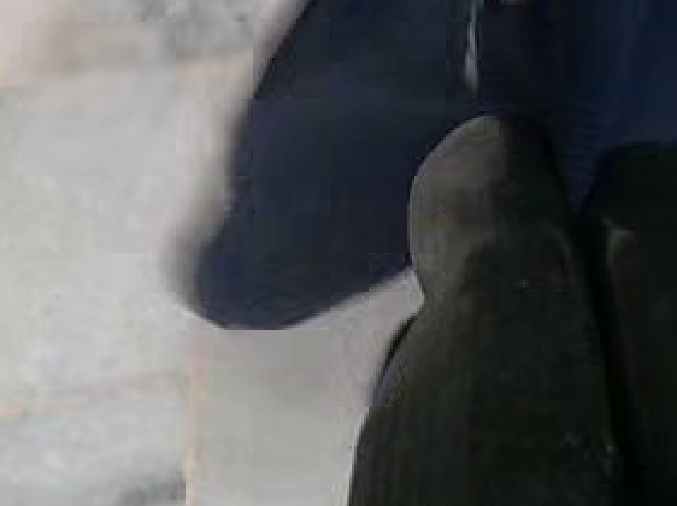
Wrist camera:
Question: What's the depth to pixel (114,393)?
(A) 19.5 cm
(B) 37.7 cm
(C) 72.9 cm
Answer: C

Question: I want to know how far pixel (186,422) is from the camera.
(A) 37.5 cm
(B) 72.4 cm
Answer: B

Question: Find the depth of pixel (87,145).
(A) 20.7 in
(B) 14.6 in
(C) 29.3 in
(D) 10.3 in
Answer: C

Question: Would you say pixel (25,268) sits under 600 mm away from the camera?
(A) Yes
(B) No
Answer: B

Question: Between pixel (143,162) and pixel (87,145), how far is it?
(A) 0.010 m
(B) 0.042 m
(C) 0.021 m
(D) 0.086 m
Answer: B

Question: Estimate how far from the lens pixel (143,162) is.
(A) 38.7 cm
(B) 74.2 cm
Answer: B

